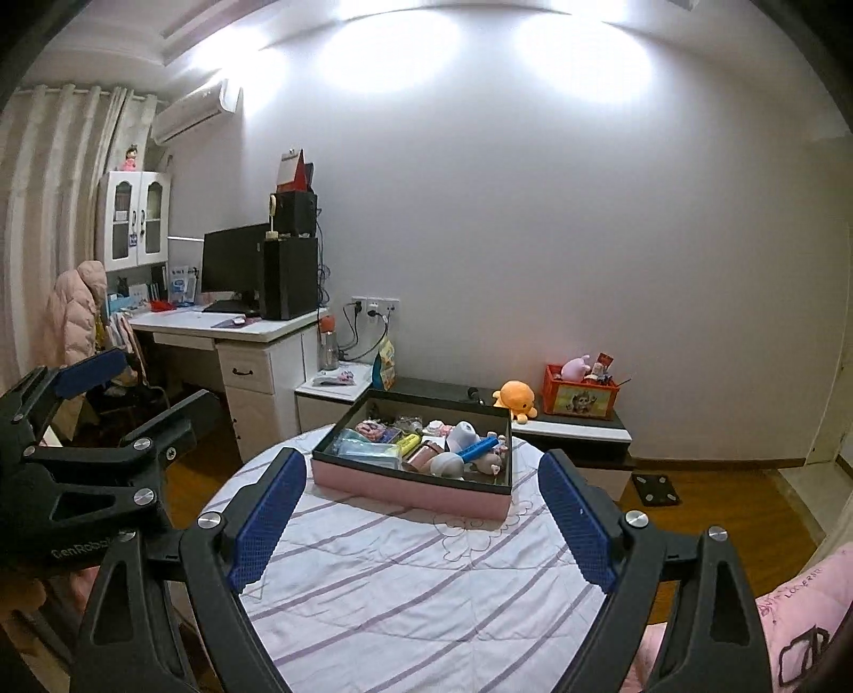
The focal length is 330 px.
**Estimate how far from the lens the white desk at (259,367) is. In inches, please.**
Somewhere near 46.3 inches.

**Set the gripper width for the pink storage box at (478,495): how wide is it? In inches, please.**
Around 11.2 inches, I'd say.

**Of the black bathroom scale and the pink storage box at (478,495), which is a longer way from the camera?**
The black bathroom scale is further away.

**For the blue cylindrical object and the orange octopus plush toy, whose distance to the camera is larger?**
The orange octopus plush toy is further away.

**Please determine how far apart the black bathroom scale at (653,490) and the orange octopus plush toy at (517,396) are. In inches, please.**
Looks like 38.5 inches.

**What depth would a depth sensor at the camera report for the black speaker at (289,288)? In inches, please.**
Roughly 51.5 inches from the viewpoint.

